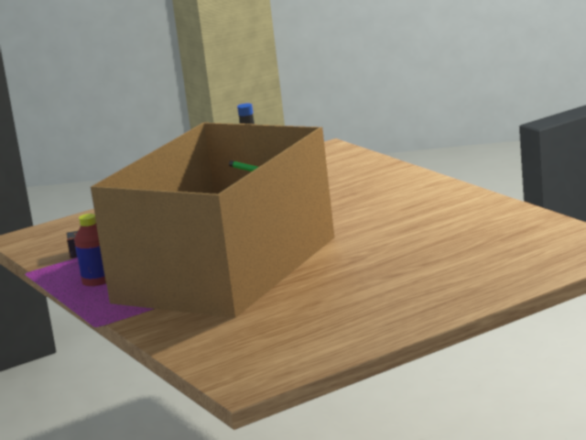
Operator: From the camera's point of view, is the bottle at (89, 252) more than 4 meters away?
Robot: No.
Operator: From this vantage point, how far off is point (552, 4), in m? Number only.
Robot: 5.10
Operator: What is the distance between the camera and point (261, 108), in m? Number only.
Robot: 5.22
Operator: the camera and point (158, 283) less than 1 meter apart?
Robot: No.
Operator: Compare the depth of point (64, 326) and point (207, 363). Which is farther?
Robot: point (64, 326)
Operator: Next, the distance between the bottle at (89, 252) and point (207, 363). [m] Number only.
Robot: 0.45
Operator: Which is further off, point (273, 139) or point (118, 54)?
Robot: point (118, 54)
